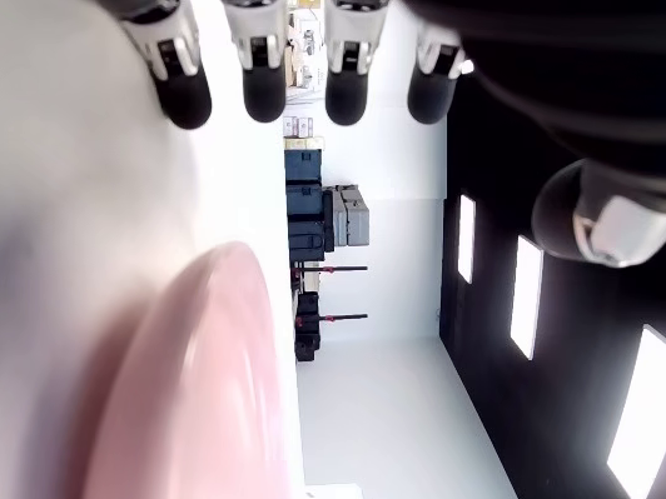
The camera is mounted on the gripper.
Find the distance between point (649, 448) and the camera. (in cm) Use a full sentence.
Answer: From where the picture was taken, point (649, 448) is about 176.5cm away.
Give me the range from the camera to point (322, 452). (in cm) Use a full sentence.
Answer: Measured from the camera, point (322, 452) is 315.1cm away.
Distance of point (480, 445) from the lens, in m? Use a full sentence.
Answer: In this image, the depth of point (480, 445) is roughly 3.194m.
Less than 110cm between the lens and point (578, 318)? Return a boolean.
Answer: False
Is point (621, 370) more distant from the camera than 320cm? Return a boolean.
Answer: False
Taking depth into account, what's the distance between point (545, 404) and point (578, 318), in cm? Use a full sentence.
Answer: Between point (545, 404) and point (578, 318), the distance is 58.3cm.
